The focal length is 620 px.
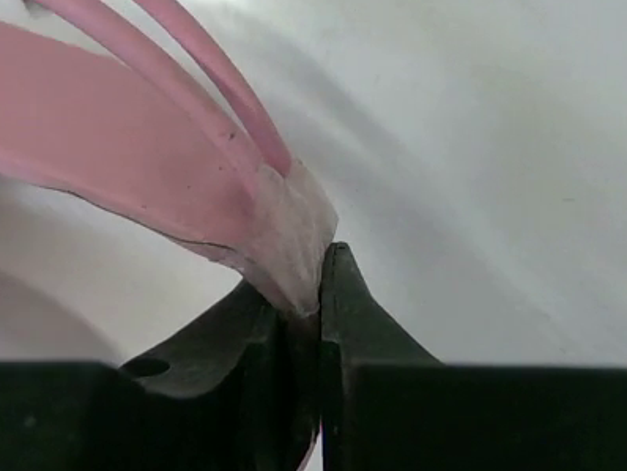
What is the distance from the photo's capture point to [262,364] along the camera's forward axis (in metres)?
0.081

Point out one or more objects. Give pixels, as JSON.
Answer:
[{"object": "band", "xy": [131, 133]}]

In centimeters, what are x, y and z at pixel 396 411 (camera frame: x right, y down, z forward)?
(0.4, 0.9, 3.3)

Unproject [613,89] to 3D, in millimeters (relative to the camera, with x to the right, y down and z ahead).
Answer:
(123, -60, 244)

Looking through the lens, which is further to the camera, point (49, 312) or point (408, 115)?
point (49, 312)

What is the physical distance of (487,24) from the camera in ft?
0.787

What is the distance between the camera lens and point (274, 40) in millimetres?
243

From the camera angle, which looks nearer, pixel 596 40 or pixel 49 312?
pixel 596 40

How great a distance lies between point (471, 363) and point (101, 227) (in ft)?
0.568

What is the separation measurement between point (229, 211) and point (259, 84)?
0.153 m

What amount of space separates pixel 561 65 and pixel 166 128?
190 mm

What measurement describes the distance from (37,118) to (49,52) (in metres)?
0.017

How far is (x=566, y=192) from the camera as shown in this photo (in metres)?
0.255

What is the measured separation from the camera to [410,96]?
24.7cm

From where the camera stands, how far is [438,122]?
249mm

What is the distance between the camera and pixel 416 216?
25.8cm

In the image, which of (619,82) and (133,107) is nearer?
(133,107)

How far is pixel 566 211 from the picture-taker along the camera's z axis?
25.7 centimetres
